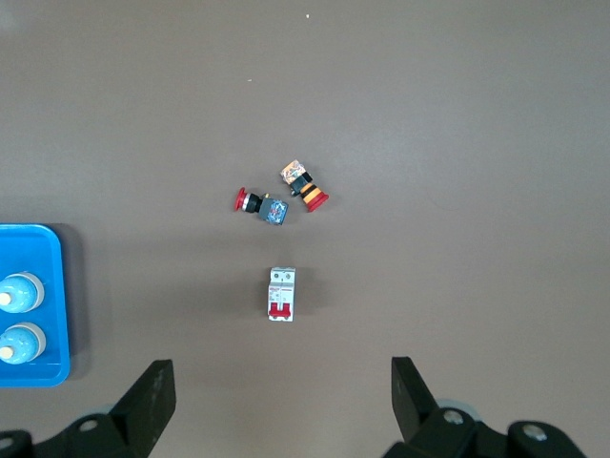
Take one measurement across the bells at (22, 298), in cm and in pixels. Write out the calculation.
True size: about 5.8 cm
Opposite edges: (22, 274), (22, 312)
Size in pixels = 312 - 274 = 38 px
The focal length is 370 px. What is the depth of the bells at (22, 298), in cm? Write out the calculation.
Distance = focal length * true size / size in pixels = 370 * 5.8 / 38 = 56.5 cm
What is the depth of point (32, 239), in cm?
58.4
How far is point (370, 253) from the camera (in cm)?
58.8
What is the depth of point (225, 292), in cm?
59.7
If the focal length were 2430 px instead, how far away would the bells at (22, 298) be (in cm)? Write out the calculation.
Distance = focal length * true size / size in pixels = 2430 * 5.8 / 38 = 370.9 cm
